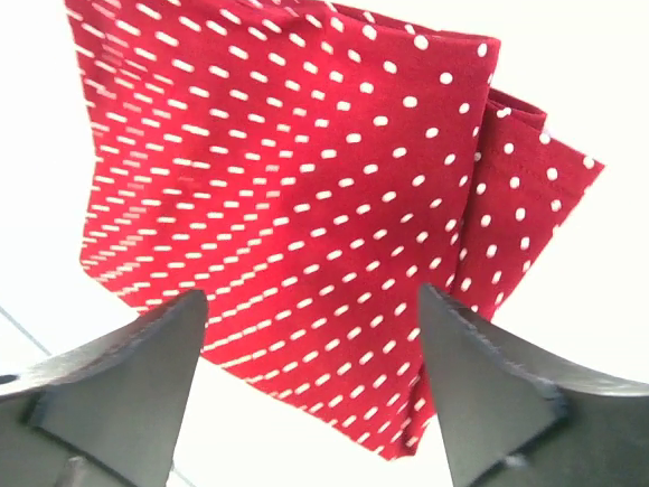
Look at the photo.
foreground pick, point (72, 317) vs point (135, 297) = point (135, 297)
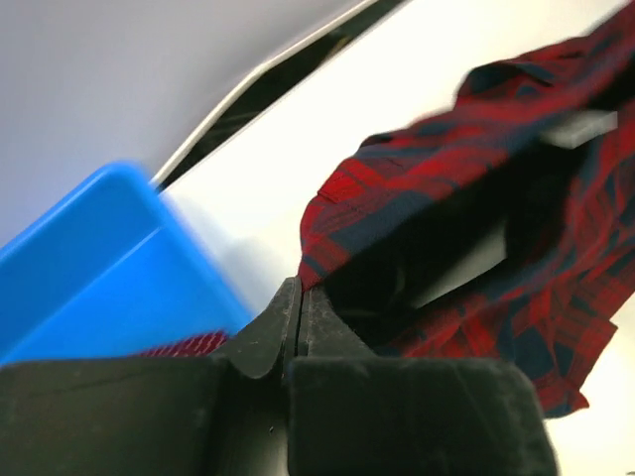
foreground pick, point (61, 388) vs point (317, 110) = point (61, 388)
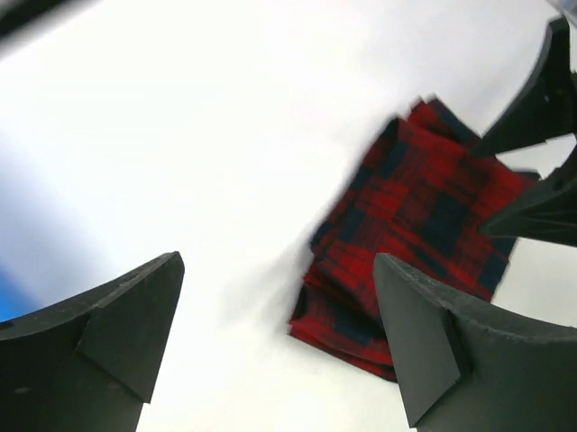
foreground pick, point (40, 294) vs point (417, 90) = point (40, 294)
